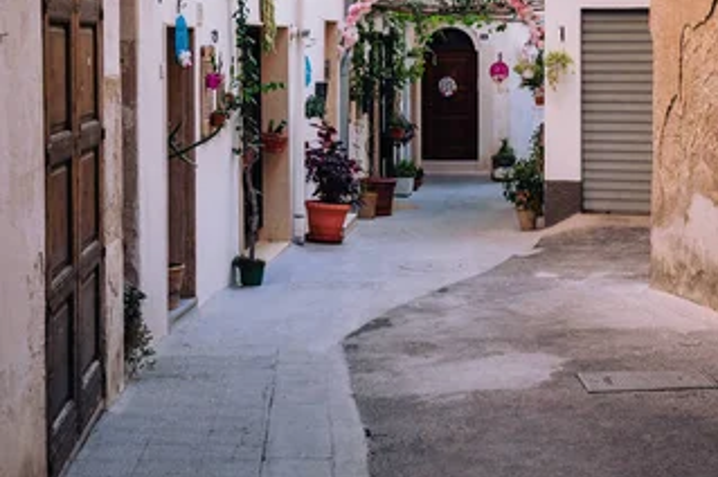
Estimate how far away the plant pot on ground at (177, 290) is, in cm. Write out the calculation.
Opposite edges: (175, 264), (175, 310)
Physical span ≈ 34.3 cm
Apparent span = 310 − 264 = 46 px
Focal length ≈ 1330 px
Distance from the camera = focal length × physical span ÷ apparent span = 1330 × 34.3 ÷ 46 = 991.7 cm
